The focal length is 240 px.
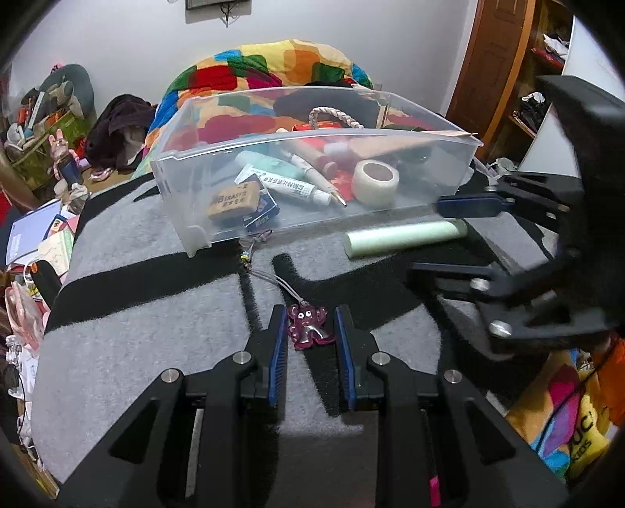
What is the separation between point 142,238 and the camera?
0.510 ft

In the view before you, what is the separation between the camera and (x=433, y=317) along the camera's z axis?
0.427 feet

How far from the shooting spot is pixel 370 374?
0.239ft

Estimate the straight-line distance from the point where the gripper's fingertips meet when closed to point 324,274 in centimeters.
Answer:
2.9

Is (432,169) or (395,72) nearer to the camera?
(432,169)

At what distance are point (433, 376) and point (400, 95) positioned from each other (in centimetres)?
237.4

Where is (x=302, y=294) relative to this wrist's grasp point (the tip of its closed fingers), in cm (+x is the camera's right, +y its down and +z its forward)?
(-0.6, -1.0, 0.8)

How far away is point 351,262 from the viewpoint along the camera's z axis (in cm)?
15.7

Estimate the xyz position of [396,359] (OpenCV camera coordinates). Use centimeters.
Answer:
(3.0, 3.8, 7.6)

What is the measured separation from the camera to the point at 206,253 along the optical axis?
0.507 ft

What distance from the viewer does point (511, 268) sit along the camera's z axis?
0.538 feet

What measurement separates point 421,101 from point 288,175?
248.6 cm

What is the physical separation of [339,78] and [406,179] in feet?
2.75

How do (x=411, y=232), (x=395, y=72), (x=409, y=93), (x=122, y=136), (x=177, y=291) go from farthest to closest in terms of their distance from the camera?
1. (x=409, y=93)
2. (x=395, y=72)
3. (x=122, y=136)
4. (x=411, y=232)
5. (x=177, y=291)

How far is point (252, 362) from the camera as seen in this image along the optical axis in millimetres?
76

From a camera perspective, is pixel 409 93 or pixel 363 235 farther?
pixel 409 93

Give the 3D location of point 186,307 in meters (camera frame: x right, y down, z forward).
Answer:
(-0.075, 0.033, 0.126)

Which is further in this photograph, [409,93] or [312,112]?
[409,93]

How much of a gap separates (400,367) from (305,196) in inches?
4.64

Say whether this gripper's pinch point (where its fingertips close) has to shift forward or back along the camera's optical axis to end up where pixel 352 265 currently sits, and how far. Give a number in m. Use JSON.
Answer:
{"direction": "forward", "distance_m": 0.024}

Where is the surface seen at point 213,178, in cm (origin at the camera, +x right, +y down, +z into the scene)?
(-5.5, -4.0, 12.0)

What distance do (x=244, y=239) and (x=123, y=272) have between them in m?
0.10

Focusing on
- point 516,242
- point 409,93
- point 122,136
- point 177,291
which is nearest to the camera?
point 177,291

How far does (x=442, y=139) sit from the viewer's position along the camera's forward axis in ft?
0.48

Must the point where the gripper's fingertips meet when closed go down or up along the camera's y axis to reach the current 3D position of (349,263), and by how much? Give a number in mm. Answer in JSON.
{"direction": "up", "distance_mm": 27}

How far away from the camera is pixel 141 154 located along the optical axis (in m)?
0.65

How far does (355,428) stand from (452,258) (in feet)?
0.46
